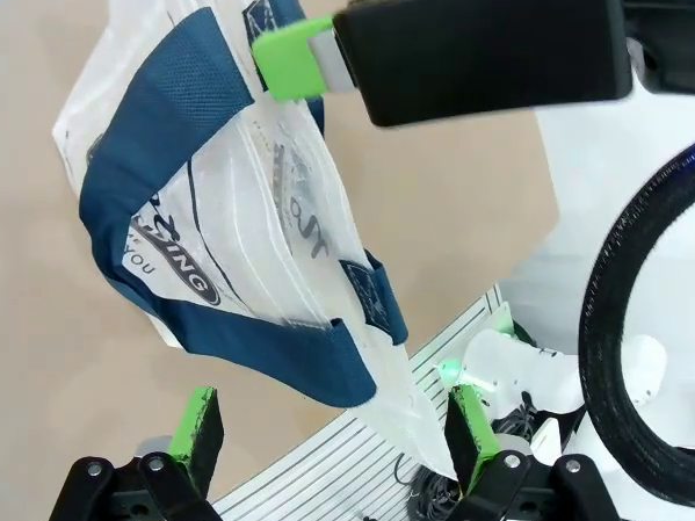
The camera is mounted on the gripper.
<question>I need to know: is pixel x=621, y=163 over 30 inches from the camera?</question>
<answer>Yes.</answer>
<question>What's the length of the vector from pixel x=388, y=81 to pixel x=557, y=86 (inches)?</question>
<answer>1.7</answer>
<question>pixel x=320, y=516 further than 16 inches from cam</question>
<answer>Yes.</answer>
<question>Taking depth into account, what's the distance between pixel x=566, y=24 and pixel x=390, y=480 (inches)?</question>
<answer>32.1</answer>
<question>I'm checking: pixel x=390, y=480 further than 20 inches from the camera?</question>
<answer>Yes.</answer>
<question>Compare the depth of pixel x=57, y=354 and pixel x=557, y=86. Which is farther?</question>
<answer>pixel x=57, y=354</answer>
